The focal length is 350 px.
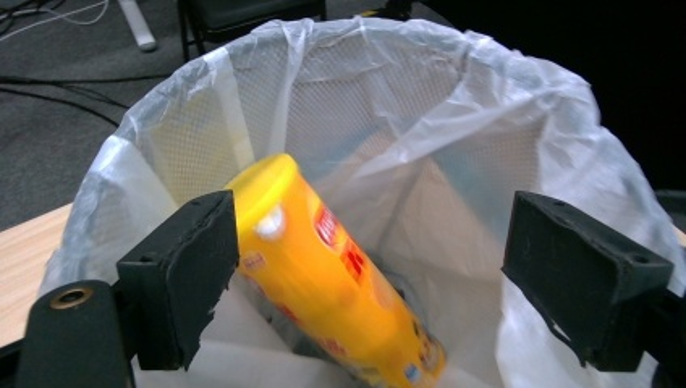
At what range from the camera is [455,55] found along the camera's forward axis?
0.20 m

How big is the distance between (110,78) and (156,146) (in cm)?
153.0

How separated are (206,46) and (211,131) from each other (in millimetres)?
1035

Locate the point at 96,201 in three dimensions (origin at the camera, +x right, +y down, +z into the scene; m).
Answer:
(-0.090, 0.003, 0.127)

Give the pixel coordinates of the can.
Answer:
(335, 275)

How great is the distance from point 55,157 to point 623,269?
4.852 feet

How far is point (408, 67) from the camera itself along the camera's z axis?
0.21m

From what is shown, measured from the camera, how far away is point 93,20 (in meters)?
1.54

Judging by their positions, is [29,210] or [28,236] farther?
[29,210]

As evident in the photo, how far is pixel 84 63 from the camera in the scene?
1398mm

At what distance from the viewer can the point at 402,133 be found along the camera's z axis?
0.771 feet

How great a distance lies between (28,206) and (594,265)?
1.39 metres

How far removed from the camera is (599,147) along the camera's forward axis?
15.8 centimetres

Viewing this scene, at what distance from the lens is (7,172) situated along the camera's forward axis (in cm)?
110.3

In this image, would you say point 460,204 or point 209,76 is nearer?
point 209,76

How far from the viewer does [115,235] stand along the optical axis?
0.13 m

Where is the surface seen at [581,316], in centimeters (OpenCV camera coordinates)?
(5.0, 2.5, 7.3)

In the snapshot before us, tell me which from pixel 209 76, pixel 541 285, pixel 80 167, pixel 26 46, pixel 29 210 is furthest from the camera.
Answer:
pixel 26 46
